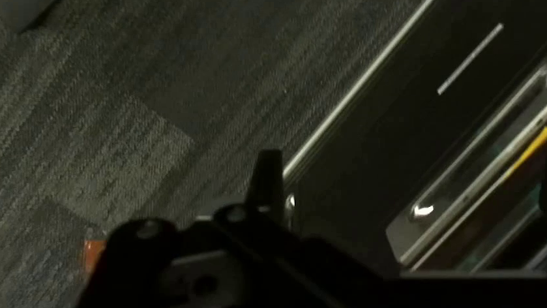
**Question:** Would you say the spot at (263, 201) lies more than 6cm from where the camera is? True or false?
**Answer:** true

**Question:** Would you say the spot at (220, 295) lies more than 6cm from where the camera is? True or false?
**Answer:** true

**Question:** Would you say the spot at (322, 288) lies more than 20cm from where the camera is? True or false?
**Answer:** false

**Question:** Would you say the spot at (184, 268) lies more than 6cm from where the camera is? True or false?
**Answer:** true

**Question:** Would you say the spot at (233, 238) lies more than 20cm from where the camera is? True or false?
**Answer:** false

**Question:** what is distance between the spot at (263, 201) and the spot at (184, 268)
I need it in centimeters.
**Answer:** The distance is about 2.7cm.

